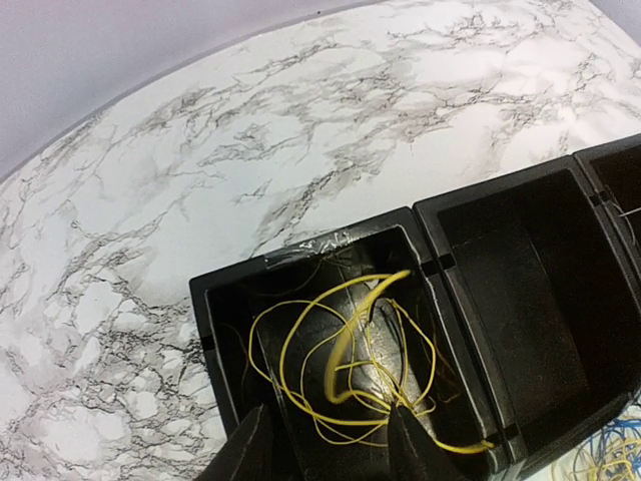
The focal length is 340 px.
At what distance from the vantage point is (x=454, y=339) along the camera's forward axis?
0.144 metres

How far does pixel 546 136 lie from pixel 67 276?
0.480m

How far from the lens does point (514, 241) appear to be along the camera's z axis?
234 millimetres

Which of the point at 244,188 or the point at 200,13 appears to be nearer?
the point at 244,188

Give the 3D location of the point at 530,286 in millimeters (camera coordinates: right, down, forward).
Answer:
(153, 29, 222)

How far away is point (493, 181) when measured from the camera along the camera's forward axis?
0.170 meters

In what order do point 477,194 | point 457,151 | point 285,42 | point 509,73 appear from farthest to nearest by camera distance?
point 285,42 → point 509,73 → point 457,151 → point 477,194

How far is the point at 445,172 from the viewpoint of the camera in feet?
0.859

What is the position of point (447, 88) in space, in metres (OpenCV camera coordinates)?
(0.119, -0.156, 0.295)

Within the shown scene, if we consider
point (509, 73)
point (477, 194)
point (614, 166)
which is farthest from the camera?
point (509, 73)

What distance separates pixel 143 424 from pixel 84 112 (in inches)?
14.75

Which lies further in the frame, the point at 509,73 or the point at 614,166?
the point at 509,73

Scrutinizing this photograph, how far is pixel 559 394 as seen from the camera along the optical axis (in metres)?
0.192

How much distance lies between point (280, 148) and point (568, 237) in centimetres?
23.6

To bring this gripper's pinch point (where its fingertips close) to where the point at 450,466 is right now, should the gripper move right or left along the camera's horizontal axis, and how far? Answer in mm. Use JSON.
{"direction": "right", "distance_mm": 25}

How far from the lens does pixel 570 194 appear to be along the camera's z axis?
6.89 inches

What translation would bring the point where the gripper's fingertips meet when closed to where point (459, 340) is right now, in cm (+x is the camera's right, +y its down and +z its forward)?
(6.0, -1.0, 5.1)

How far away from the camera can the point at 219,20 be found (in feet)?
1.087

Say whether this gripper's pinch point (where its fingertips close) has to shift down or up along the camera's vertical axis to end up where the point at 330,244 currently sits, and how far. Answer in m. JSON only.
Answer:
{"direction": "up", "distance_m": 0.055}

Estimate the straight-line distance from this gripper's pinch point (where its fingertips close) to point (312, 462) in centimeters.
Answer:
13.4

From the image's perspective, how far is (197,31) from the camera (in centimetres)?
33.1

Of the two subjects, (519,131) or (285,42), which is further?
(285,42)

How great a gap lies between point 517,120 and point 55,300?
1.568 feet

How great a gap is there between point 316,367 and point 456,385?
0.100 metres

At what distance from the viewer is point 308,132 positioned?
285 millimetres

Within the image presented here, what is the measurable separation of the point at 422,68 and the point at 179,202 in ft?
0.886

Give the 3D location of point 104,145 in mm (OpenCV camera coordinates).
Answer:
(-245, -112, 307)
